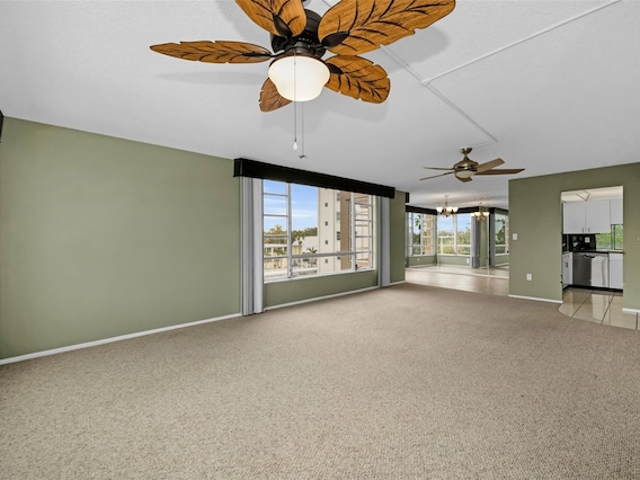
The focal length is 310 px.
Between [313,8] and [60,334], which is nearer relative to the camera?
[313,8]

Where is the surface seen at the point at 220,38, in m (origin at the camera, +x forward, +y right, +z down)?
(1.91, -0.62, -1.26)

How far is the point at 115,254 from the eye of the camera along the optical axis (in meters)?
3.74

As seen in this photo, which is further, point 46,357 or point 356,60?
point 46,357

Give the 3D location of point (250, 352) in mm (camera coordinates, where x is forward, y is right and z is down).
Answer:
(3372, -765, 1235)

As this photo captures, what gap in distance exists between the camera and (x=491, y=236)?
1284 centimetres

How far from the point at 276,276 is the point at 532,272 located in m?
5.13

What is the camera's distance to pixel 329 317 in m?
4.83

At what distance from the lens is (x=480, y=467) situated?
1697 mm

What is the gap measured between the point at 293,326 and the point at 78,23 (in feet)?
12.2

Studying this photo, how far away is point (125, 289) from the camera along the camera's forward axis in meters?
3.81

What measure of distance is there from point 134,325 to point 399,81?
13.3 feet

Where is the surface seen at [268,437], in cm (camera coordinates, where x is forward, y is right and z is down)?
(195, -33, 126)

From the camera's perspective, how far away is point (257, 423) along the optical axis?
2.10 m

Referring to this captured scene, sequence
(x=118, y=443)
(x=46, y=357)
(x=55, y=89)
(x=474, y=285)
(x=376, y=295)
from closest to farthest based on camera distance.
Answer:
(x=118, y=443), (x=55, y=89), (x=46, y=357), (x=376, y=295), (x=474, y=285)

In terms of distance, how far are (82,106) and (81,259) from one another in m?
1.69

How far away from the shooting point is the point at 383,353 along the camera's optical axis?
333 centimetres

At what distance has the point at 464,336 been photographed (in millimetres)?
3865

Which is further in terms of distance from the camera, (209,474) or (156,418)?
(156,418)

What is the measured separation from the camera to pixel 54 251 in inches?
132

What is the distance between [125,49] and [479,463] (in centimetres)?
334

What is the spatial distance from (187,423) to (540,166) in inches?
246

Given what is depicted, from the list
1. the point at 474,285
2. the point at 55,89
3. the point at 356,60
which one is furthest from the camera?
the point at 474,285
